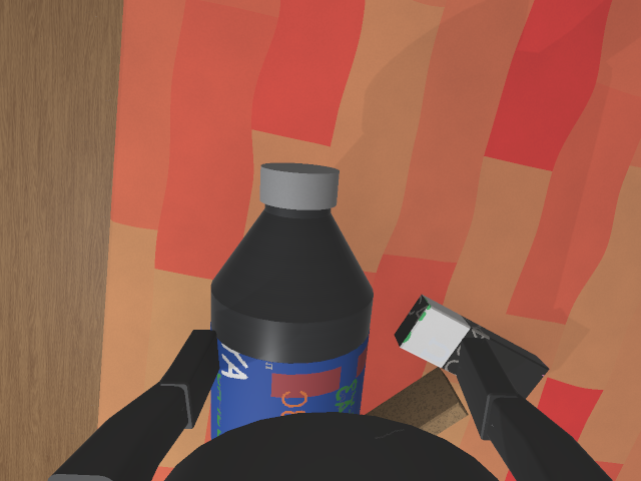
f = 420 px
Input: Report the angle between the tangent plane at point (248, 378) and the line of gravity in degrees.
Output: 63
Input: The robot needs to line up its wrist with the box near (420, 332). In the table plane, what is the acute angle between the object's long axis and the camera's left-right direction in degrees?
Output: 30
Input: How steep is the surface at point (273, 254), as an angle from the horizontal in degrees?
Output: 39
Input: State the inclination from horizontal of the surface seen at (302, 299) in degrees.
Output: 33
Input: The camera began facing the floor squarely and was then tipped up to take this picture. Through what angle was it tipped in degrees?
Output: 17
